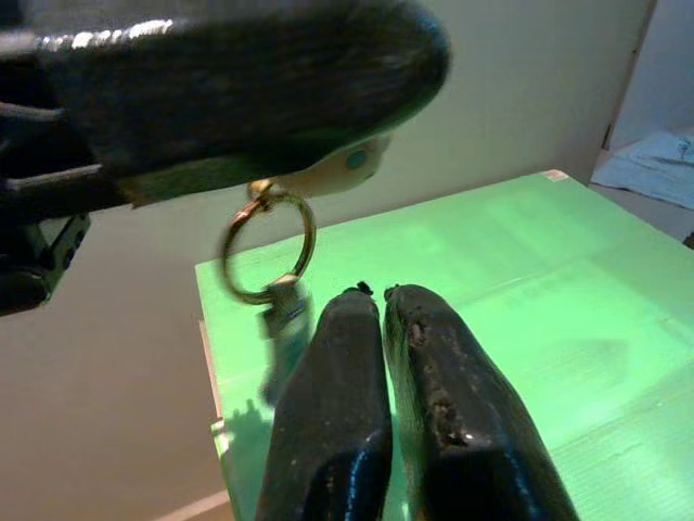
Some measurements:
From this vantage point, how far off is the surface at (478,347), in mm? about 70 mm
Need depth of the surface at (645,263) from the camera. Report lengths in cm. about 41.3 cm
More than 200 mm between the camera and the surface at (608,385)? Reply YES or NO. YES
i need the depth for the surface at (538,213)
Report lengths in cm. about 48.5 cm
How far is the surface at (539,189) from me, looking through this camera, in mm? about 522 mm
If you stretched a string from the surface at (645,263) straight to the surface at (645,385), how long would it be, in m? about 0.151 m
